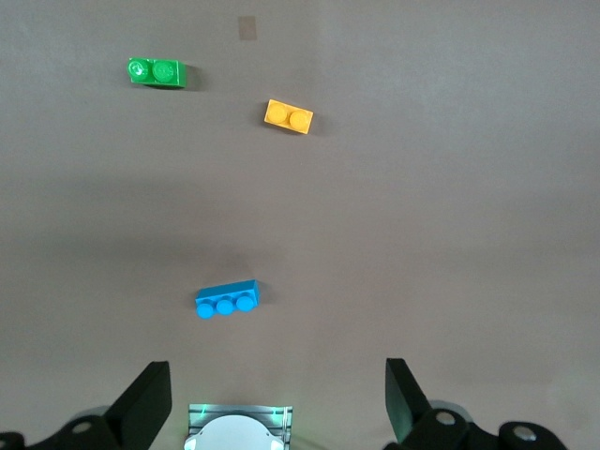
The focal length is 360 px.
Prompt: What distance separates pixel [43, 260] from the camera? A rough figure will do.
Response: 58 cm

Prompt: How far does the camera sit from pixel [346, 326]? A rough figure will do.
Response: 65 cm

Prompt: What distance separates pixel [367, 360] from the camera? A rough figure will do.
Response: 67 cm

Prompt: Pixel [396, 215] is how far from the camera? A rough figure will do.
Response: 59 cm

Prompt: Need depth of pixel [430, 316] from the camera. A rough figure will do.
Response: 65 cm

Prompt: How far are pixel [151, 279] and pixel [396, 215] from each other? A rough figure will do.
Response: 42 cm

